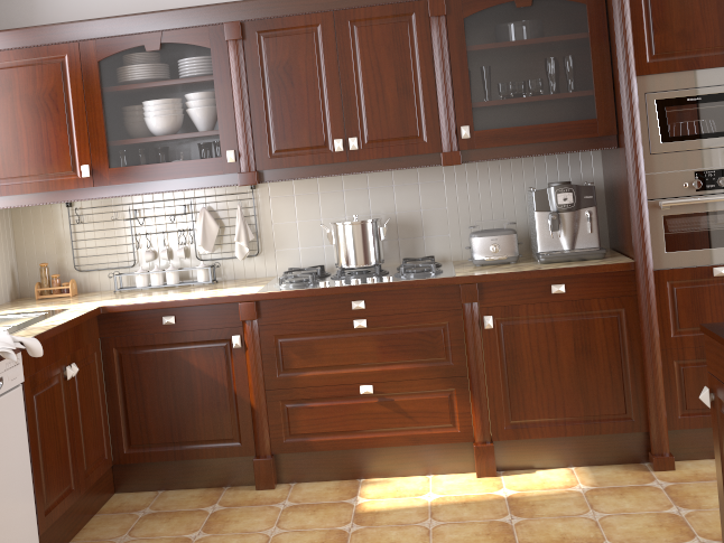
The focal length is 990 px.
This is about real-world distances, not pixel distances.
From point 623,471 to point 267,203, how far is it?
193 cm

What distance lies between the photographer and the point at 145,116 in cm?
415

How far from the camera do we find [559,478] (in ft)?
13.0

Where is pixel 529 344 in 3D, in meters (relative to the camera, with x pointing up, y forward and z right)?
(-0.29, 4.03, 0.66)

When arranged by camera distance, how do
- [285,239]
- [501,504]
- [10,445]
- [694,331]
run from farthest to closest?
1. [285,239]
2. [694,331]
3. [501,504]
4. [10,445]

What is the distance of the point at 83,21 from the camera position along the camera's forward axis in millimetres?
4136

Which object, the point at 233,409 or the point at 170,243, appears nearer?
the point at 233,409

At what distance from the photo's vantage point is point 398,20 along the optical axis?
4.04 meters

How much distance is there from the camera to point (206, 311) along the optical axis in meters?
4.10

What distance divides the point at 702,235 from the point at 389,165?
1255 millimetres

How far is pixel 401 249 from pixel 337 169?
0.63 m

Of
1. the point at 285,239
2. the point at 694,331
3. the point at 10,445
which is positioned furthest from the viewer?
the point at 285,239

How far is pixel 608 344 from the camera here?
4.01m

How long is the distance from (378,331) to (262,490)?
2.65 feet

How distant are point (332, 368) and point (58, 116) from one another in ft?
5.23

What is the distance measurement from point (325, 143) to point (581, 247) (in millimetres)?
1148

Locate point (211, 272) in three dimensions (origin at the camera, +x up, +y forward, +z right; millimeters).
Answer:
(-5, 4529, -693)

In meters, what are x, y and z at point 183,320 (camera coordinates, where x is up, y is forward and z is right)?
(-0.20, 4.11, -0.75)

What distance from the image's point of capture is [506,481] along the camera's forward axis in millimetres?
3988

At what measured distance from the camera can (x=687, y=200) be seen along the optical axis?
391 cm

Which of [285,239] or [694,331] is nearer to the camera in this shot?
[694,331]

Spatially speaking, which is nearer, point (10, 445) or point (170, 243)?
point (10, 445)

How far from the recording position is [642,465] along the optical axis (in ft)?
13.3
